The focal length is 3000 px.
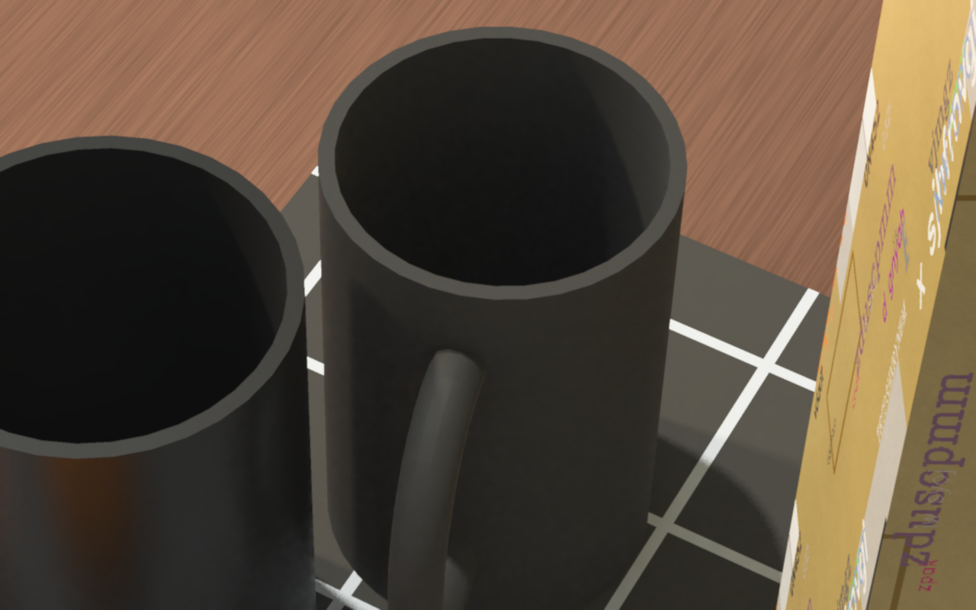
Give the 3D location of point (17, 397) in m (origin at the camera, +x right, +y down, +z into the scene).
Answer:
(-0.089, 0.018, 0.568)

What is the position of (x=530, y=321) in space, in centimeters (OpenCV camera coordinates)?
(0.7, 0.3, 52.0)

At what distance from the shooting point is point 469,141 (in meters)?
0.576

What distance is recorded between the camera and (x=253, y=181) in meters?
0.669

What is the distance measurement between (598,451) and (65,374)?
0.337 ft

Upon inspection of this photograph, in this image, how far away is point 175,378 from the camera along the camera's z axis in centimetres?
57.4

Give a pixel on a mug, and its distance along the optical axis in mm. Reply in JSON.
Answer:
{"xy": [488, 363], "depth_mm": 528}

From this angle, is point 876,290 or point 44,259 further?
point 44,259

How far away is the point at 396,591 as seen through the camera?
52.4 cm

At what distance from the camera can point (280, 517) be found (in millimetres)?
526

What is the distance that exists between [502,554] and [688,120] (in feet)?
0.486

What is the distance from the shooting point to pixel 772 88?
69.1 centimetres

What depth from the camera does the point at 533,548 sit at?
0.574 meters

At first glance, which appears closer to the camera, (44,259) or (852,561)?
(852,561)

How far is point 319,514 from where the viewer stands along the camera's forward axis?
61.1 cm

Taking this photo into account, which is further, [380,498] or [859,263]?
[380,498]

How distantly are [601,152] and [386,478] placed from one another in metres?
0.074

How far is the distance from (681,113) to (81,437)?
0.565 feet
